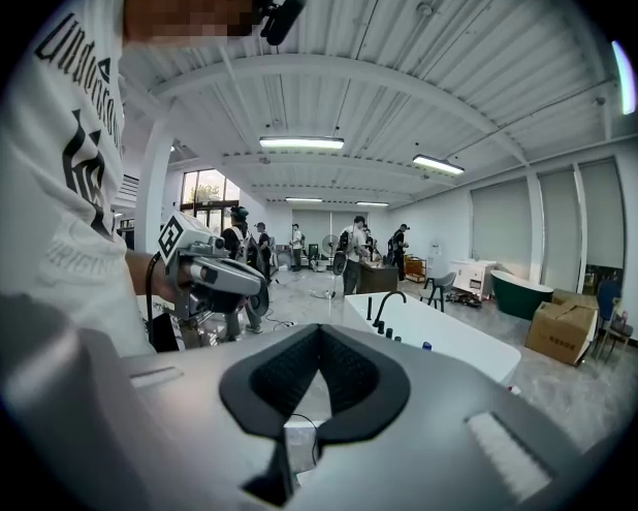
- Depth of the surface at (465, 259) from the viewer, in feet?
- The depth is 10.4 ft.
- I want to know how far the surface at (456, 195) is from the camera. (in feet)
- Looks like 10.9 ft.
- How far are the surface at (275, 139) and the surface at (329, 149) from each other, in feet?
- 4.0 ft
- Give me the direct distance from the surface at (327, 214) to the surface at (342, 131). (in feet)
- It's about 12.4 ft.
- What distance is there between the surface at (456, 195) and the surface at (348, 221), in feet?
- Roughly 12.1 ft.
- Tell me the distance from the camera to the surface at (275, 139). (in feet)
- Looks like 6.0 ft.
- Is it the surface at (327, 214) or the surface at (342, 131) that's farther from the camera?
- The surface at (327, 214).
- depth from camera for the surface at (348, 221)
(in feet)
- It's about 18.9 ft away.
